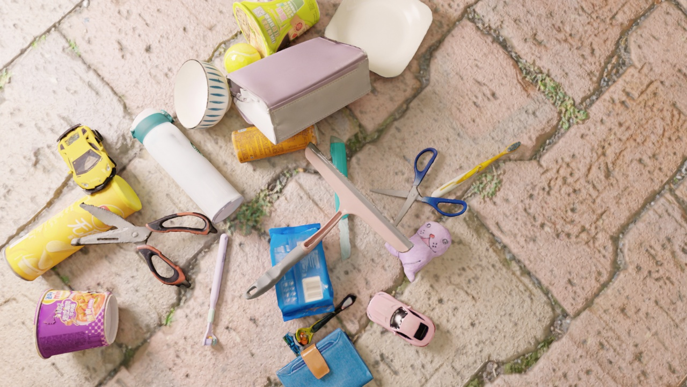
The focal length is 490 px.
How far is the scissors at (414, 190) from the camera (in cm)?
86.5
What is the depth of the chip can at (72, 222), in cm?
82.0
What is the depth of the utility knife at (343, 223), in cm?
86.8
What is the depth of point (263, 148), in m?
0.83
